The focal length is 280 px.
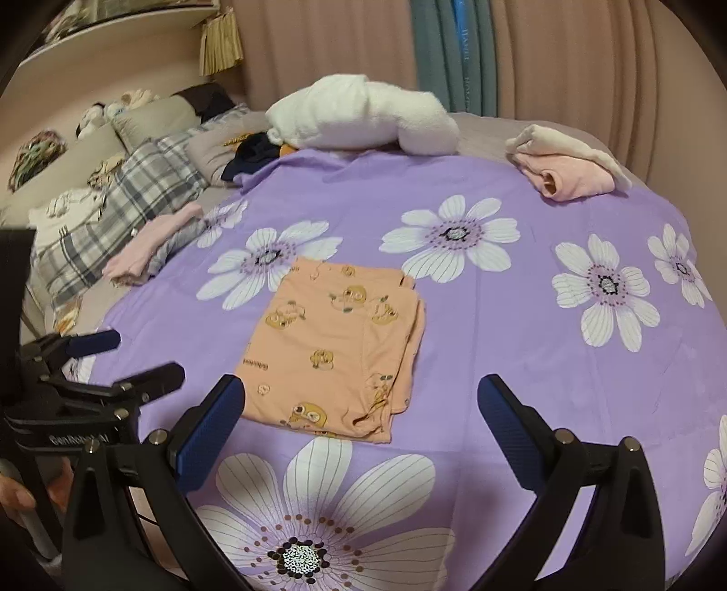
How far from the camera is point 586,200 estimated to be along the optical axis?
430 mm

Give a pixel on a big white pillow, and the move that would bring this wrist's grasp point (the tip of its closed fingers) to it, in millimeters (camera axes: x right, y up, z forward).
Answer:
(363,119), offset (-3, 430, 395)

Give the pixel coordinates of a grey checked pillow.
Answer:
(118,213)

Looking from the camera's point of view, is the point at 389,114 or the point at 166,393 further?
the point at 389,114

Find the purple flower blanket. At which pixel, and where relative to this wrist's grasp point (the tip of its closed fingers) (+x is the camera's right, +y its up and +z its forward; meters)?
(522,346), offset (0.182, -0.020, 0.155)

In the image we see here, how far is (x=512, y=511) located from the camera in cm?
16.1

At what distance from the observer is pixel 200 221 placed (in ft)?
2.003

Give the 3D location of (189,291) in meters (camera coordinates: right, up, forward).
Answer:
(-0.319, 0.012, 0.438)

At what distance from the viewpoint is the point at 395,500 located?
19.0 centimetres

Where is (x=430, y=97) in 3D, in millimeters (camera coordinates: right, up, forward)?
(142, 433, 478)

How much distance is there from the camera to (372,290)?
0.350 meters

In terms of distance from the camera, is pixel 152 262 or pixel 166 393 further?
pixel 152 262

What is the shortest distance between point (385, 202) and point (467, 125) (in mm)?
641

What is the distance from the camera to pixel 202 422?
0.243ft

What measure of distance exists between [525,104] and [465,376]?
51.29 inches

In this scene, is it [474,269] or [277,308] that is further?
[474,269]

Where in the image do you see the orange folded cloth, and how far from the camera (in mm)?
(336, 346), 291 mm

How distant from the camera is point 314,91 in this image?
1.816 feet

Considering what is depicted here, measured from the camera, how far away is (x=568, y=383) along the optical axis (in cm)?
23.7

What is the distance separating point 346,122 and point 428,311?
0.467m

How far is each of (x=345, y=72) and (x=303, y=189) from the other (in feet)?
3.257
